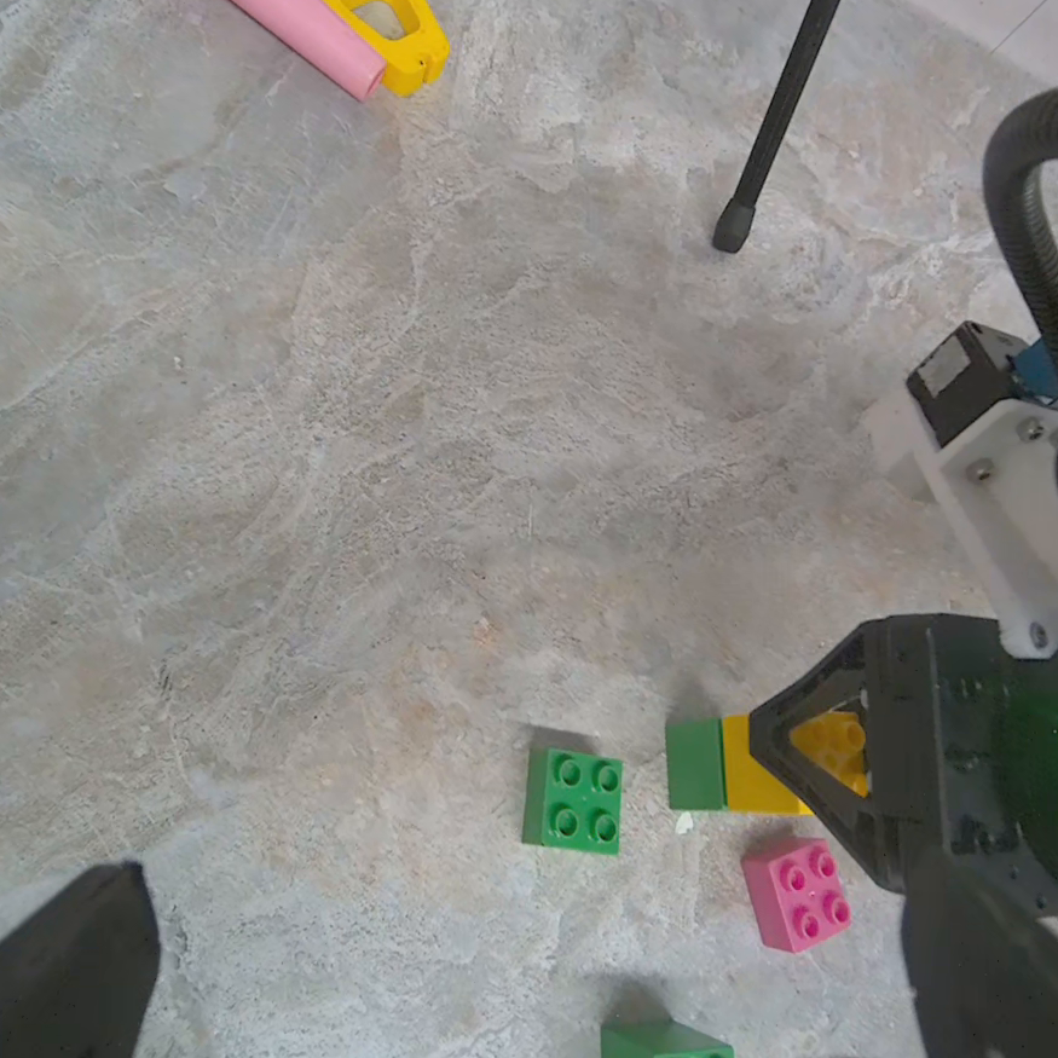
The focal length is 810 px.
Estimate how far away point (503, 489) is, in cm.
34.7
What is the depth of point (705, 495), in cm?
38.4
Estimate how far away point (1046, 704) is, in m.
0.19
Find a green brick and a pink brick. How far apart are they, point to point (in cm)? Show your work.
Green brick: pixel (576, 780), depth ~ 30.2 cm
Pink brick: pixel (793, 876), depth ~ 32.4 cm
Offset across the image ~ 9.9 cm
Depth offset = 32.4 - 30.2 = 2.2 cm
Straight-line distance = sqrt(offset across the image**2 + depth offset**2) = sqrt(9.9**2 + 2.2**2) = 10.1 cm
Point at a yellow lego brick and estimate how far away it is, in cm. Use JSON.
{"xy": [752, 791], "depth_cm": 29.6}
